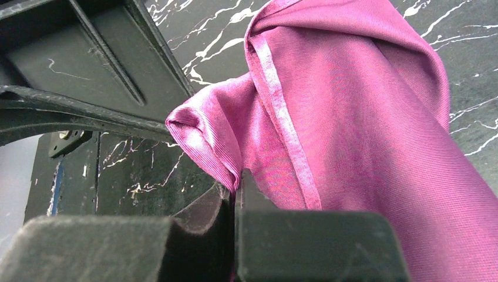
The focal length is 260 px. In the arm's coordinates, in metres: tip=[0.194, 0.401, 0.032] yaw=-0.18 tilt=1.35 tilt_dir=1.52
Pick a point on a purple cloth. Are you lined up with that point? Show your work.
Purple cloth: pixel (329, 120)
Going straight down, the gripper lands at: (236, 173)
Error right in the image ≈ 0.056 m
Error up in the image ≈ 0.024 m
Image right, in the arm's axes = (cos(yaw), sin(yaw)) = (cos(-0.18), sin(-0.18)) = (0.984, -0.179)
Image up, in the arm's axes = (-sin(yaw), cos(yaw)) = (0.179, 0.984)
Move = error right * image right + error up * image up = 0.056 * (0.984, -0.179) + 0.024 * (0.179, 0.984) = (0.059, 0.014) m
New position = tip + move = (0.194, 0.401) + (0.059, 0.014) = (0.253, 0.415) m
Length of the move = sqrt(0.059^2 + 0.014^2) = 0.061 m
Lined up (within 0.02 m)? 0.061 >= 0.02, so no
